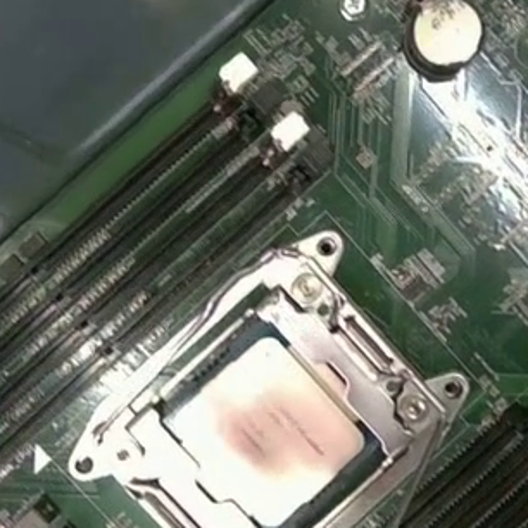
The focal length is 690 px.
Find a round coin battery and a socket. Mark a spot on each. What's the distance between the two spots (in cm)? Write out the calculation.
Round coin battery: at (439, 31), depth ≈ 19.5 cm
Socket: at (378, 344), depth ≈ 19.8 cm
Offset in the image plane ≈ 9.1 cm
Depth offset = 19.8 − 19.5 = 0.3 cm
Distance = √(offset in the image plane² + depth offset²) = √(9.1² + 0.3²) = 9.1 cm
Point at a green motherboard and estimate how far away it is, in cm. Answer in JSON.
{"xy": [525, 244], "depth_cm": 20.4}
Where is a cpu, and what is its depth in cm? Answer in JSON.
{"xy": [263, 433], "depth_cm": 19.4}
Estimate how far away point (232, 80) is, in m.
0.18
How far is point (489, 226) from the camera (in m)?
0.20
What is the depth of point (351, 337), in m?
0.20
